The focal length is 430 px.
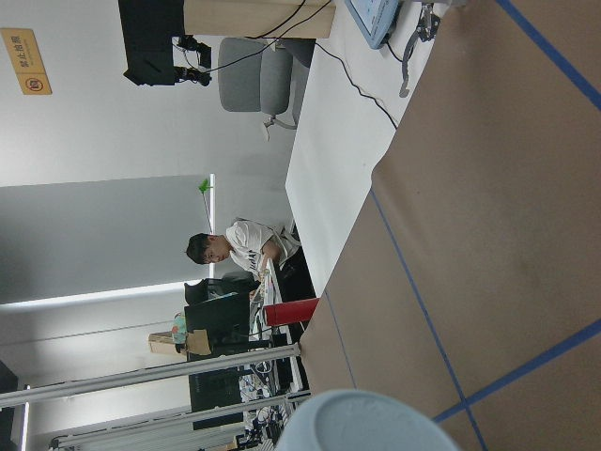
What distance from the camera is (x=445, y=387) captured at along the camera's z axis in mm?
646

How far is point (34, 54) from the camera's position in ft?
7.920

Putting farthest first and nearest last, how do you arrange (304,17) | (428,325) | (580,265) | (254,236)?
1. (254,236)
2. (304,17)
3. (428,325)
4. (580,265)

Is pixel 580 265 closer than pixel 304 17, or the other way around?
pixel 580 265

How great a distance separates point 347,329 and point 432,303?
1.260 ft

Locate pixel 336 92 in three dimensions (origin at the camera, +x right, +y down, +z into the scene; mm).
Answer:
(97, -367, 1212)

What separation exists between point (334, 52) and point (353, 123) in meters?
0.233

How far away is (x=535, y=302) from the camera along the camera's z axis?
466 mm

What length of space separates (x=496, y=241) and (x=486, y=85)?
0.600 ft

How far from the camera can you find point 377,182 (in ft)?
2.573

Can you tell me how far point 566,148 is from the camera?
41.2cm

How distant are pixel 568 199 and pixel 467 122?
172 mm

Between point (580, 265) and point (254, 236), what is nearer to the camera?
point (580, 265)

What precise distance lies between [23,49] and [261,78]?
131.7cm

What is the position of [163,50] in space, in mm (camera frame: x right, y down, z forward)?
(-365, -460, 1149)

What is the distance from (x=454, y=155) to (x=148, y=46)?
0.903 metres

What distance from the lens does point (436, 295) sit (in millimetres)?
647

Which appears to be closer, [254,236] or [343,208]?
[343,208]

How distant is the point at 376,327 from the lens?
0.862m

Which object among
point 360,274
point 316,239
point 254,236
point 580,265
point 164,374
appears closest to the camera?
point 580,265

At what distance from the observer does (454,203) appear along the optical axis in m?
0.584

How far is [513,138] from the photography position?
0.474 m

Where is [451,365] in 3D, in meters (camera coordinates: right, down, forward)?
(0.216, 0.204, 0.627)
